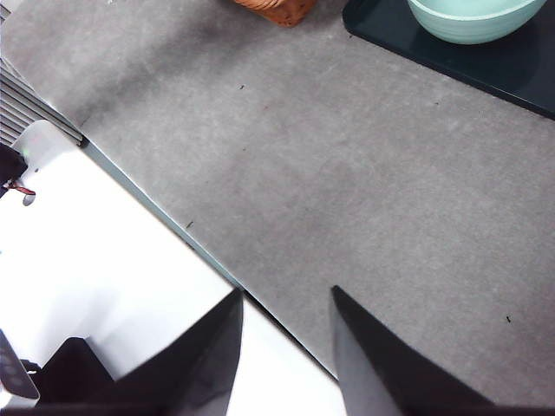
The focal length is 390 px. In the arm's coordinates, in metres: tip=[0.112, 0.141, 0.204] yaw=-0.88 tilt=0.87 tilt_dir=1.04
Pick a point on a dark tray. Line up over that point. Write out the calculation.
Dark tray: pixel (513, 67)
Going straight down, the gripper lands at: (380, 350)
Gap right in the picture ~ 0.129 m
Gap up in the picture ~ 0.217 m
Picture right, in the arm's axes = (cos(yaw), sin(yaw)) = (cos(-0.88), sin(-0.88)) = (0.637, -0.771)
Picture up, in the arm's axes = (-sin(yaw), cos(yaw)) = (0.771, 0.637)
Move = gap right * picture right + gap up * picture up = 0.129 * (0.637, -0.771) + 0.217 * (0.771, 0.637) = (0.249, 0.039) m
New position = tip + move = (0.112, 0.141) + (0.249, 0.039) = (0.361, 0.180) m
Length of the move = sqrt(0.249**2 + 0.039**2) = 0.252 m
Already lined up (within 0.02 m)? 0.252 >= 0.02, so no
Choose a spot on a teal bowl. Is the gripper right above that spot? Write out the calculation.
Teal bowl: pixel (466, 22)
Going straight down, the gripper lands at: (380, 350)
Gap right in the picture ~ 0.092 m
Gap up in the picture ~ 0.218 m
Picture right, in the arm's axes = (cos(yaw), sin(yaw)) = (cos(-0.88), sin(-0.88)) = (0.637, -0.771)
Picture up, in the arm's axes = (-sin(yaw), cos(yaw)) = (0.771, 0.637)
Move = gap right * picture right + gap up * picture up = 0.092 * (0.637, -0.771) + 0.218 * (0.771, 0.637) = (0.227, 0.068) m
New position = tip + move = (0.112, 0.141) + (0.227, 0.068) = (0.339, 0.209) m
Length of the move = sqrt(0.227**2 + 0.068**2) = 0.237 m
Lined up (within 0.02 m)? 0.237 >= 0.02, so no
